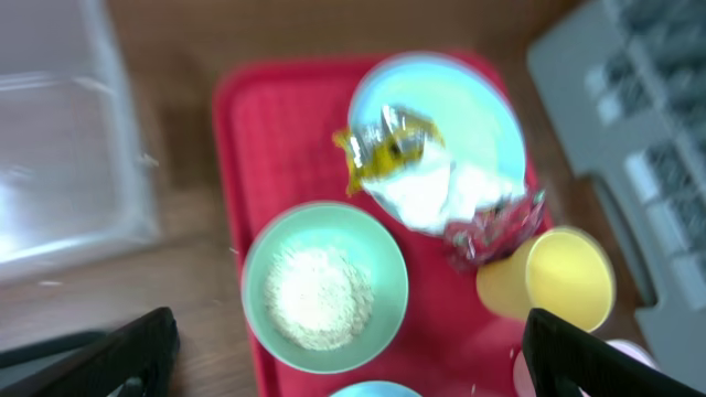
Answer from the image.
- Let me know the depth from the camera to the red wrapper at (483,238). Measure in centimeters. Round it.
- 28 cm
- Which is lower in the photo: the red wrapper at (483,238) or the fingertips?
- The fingertips
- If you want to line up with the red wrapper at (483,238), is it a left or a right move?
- Right
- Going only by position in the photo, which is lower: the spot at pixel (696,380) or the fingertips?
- The spot at pixel (696,380)
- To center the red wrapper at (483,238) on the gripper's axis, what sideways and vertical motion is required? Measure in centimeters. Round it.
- Right 10 cm and down 8 cm
